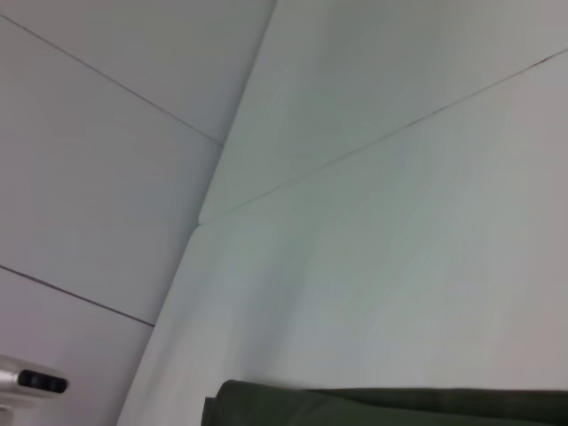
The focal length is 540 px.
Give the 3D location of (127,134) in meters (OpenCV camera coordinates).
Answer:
(-0.312, -0.154, 1.040)

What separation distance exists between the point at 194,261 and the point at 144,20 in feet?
1.693

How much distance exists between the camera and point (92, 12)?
3.429 feet

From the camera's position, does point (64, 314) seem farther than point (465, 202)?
Yes

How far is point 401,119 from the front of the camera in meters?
0.587

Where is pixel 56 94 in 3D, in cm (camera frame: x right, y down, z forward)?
(-42.2, -21.7, 98.3)

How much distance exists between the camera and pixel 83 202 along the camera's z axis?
0.975 meters

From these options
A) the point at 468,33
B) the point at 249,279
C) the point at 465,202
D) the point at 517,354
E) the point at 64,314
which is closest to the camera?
the point at 517,354

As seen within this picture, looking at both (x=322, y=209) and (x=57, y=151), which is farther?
(x=57, y=151)

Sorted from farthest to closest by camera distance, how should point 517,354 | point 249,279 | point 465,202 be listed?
1. point 249,279
2. point 465,202
3. point 517,354

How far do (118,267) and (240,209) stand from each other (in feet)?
0.914

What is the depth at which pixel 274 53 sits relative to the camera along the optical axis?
3.686ft

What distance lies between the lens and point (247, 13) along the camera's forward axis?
1.238 metres

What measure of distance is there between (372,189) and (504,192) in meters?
0.174

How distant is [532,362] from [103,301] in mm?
798

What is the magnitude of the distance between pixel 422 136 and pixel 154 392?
0.561 metres

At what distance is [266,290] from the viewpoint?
0.663 metres

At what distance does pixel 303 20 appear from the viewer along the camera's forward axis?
1.063 meters

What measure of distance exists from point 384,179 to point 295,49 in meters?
0.544

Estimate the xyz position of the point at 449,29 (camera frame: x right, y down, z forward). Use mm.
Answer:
(174, -201, 591)

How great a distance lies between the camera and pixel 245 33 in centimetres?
122.8

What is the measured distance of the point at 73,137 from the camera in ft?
3.233

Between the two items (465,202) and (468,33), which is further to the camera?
(468,33)
